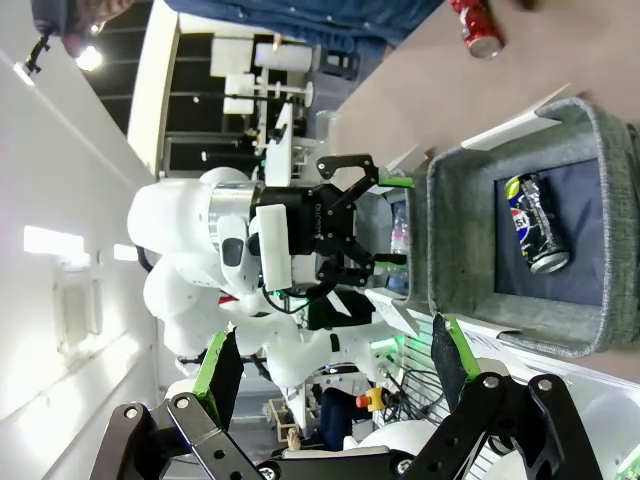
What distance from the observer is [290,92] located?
5.06m

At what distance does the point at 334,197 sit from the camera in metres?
0.39

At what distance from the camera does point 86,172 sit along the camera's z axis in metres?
2.79

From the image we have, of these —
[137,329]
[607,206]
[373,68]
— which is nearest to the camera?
[607,206]

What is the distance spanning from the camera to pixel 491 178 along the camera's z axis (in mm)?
474

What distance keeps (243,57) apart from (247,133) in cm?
125.1

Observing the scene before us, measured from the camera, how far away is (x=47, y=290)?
209.7 centimetres

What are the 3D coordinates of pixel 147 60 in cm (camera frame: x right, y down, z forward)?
(-268.3, -291.3, 473.8)

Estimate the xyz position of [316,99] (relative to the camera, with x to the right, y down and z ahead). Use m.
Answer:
(-0.042, -2.038, 4.765)

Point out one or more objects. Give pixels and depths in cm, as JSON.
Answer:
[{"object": "basket", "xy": [455, 230], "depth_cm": 49.9}, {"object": "dark blue can", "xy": [535, 225], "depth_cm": 36.5}, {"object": "red can", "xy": [477, 24], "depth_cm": 42.8}]

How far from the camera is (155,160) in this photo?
194.41 inches

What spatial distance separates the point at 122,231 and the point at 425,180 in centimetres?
411.1

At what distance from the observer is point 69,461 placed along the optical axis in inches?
75.46

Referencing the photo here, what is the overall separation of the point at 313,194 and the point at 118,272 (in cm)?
397.7

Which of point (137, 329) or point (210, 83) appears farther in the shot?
point (210, 83)

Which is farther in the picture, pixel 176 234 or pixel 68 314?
pixel 68 314

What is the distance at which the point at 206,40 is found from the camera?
518.3 centimetres

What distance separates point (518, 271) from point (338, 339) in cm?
69.7
